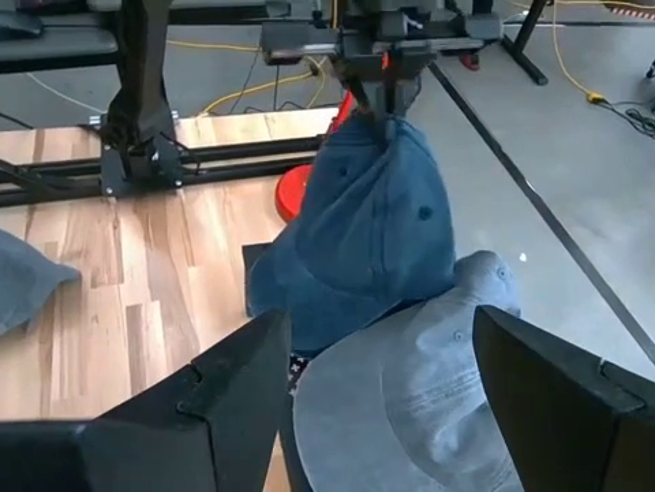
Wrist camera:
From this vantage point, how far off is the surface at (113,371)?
Around 0.571 m.

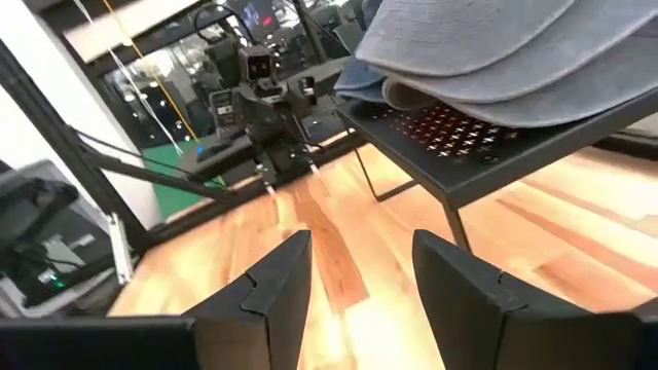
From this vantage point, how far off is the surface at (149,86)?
Around 3.320 m.

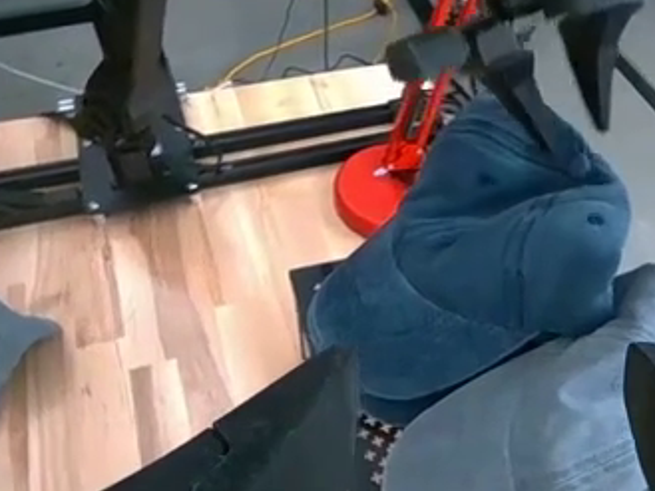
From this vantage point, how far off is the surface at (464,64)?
Around 0.350 m.

